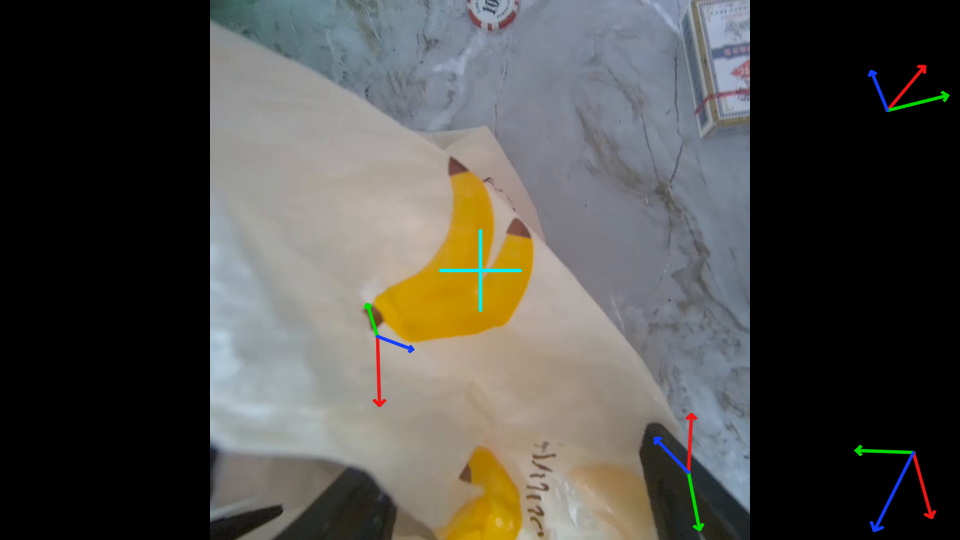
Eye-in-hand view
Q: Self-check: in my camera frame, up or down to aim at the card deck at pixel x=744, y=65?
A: up
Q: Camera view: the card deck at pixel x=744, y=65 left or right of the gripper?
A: right
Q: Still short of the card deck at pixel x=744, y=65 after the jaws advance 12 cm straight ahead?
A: yes
